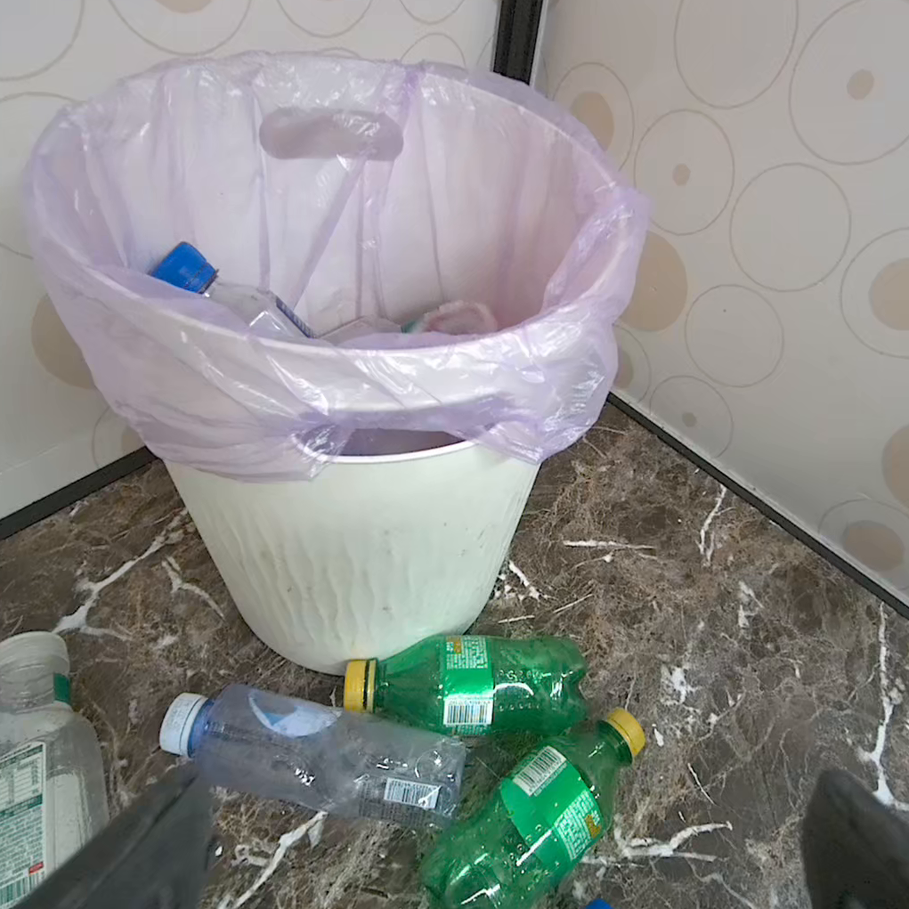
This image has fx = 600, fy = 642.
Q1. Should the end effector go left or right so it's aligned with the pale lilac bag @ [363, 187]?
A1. left

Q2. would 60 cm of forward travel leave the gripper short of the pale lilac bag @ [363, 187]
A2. No.

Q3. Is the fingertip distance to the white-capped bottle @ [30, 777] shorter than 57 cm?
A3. Yes.

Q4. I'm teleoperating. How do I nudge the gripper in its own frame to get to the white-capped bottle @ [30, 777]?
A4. 25.0 cm left, 19.3 cm down, 15.4 cm forward.

